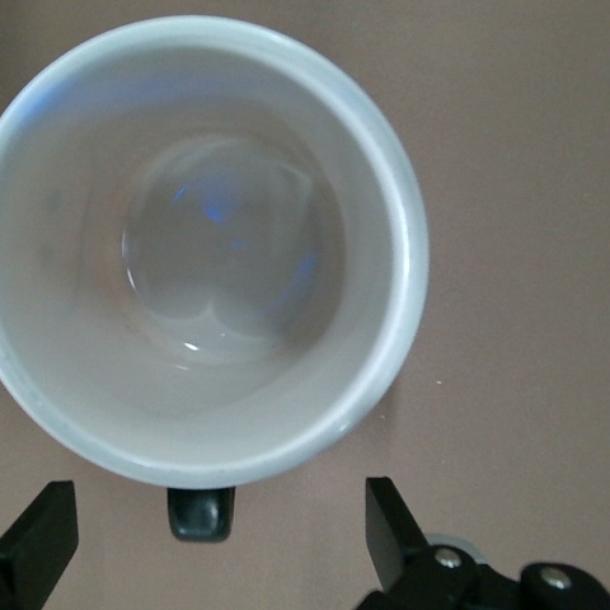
measured depth of the cup - 7.3 inches
width of the cup - 3.8 inches
